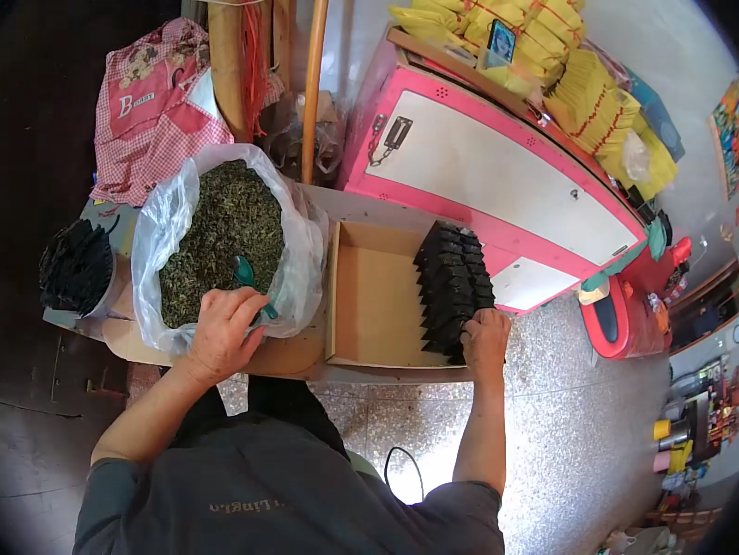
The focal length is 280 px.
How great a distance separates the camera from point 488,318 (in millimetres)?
446

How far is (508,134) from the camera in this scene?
523 mm

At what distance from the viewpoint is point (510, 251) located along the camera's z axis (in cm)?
94.1

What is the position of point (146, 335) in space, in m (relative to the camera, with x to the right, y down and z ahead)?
(-0.329, 0.088, 0.319)

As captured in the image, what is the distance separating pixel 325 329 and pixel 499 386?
1.067ft

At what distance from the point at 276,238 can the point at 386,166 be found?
321 millimetres

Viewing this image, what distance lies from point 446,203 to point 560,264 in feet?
1.977

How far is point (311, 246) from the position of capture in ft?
1.573

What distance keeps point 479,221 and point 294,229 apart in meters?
0.633

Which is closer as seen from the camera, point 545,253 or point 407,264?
point 407,264

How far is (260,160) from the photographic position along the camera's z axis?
45.9 centimetres

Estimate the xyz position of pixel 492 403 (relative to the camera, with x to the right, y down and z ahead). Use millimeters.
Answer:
(195, 198, 385)

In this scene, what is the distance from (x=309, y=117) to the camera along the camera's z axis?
676mm

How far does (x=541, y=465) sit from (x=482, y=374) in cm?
145.0

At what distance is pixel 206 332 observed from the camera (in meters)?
0.292

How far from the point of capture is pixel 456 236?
579 mm

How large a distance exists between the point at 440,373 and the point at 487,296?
7.17 inches

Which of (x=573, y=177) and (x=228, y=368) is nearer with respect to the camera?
(x=228, y=368)

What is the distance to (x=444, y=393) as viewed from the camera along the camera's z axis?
1.144m

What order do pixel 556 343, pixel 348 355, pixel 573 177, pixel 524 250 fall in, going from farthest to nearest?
pixel 556 343
pixel 524 250
pixel 573 177
pixel 348 355

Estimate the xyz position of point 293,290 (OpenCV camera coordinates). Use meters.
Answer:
(-0.124, 0.021, 0.454)

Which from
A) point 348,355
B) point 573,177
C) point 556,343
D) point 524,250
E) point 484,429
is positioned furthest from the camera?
point 556,343

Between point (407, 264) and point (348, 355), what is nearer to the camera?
point (348, 355)
